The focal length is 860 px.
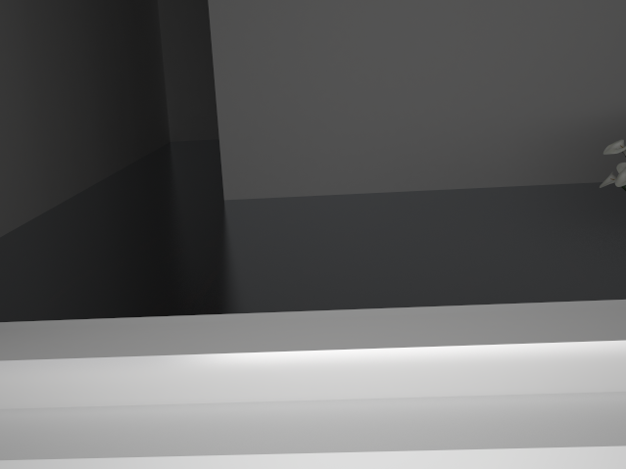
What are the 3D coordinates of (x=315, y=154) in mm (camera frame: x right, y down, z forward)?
(23, -625, 6670)

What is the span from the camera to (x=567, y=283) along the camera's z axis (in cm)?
419

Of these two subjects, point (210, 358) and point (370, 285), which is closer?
point (210, 358)

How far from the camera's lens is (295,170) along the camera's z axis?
671 cm

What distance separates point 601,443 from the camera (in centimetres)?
86

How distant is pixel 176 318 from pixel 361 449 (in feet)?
1.68

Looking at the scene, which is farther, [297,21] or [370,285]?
[297,21]

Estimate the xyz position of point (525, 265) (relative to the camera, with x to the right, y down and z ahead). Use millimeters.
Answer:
(1111, 161, 4523)

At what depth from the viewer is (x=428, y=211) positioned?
19.5 ft

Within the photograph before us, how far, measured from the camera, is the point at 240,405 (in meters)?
1.00

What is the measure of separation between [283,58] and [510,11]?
1.73 m

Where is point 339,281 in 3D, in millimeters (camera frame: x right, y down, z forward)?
(136, 239, 4465)

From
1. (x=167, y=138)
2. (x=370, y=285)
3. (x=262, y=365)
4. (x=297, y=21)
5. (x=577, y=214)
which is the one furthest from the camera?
(x=167, y=138)

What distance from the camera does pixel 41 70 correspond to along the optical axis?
6.79 meters

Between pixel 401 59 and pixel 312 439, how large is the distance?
579cm

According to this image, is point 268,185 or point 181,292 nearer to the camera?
point 181,292

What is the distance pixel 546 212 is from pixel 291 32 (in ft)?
7.64

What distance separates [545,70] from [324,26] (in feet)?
5.53

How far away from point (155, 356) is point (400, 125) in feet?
18.7

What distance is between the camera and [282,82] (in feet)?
21.5

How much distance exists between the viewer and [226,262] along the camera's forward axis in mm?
4961

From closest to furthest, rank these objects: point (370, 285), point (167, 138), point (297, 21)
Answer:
point (370, 285) → point (297, 21) → point (167, 138)

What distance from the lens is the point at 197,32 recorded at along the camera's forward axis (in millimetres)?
10453
